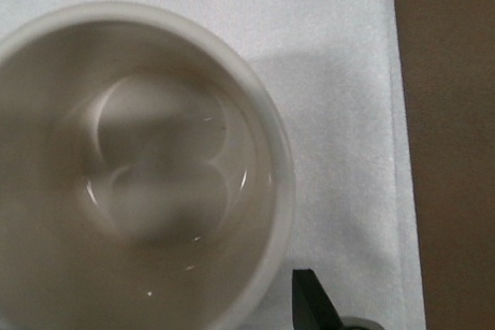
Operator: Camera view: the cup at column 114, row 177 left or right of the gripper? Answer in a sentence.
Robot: In this image, the cup at column 114, row 177 sits on the gripper's left.
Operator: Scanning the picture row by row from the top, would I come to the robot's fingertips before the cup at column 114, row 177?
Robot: No.
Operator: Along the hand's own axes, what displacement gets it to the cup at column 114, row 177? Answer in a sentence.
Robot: In the tool frame, the offset from the fingertips to the cup at column 114, row 177 is 2.9 centimeters to the left, 3.3 centimeters up and 3.1 centimeters forward.
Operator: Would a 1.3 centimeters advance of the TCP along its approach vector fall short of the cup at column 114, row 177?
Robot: yes
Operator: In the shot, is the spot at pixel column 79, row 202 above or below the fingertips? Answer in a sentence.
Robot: The spot at pixel column 79, row 202 appears above the fingertips in the shot.
